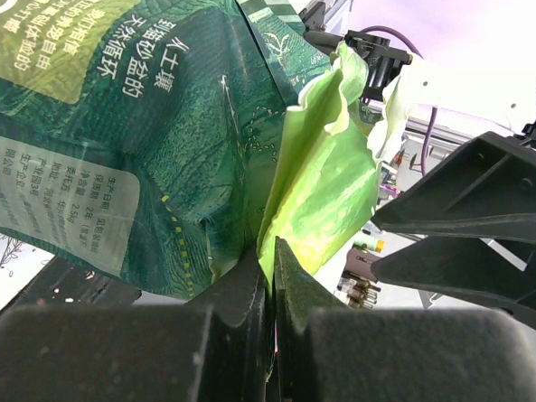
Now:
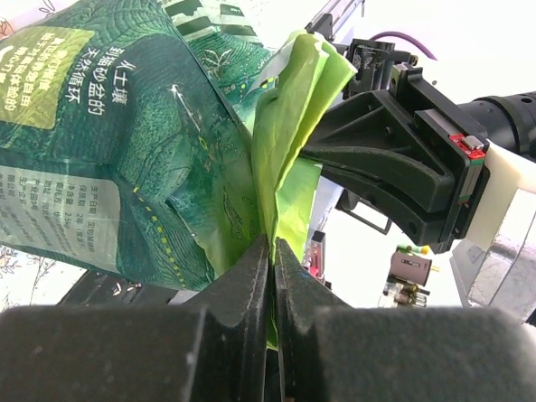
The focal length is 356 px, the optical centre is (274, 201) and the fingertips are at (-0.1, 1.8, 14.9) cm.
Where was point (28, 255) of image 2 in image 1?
[1, 234]
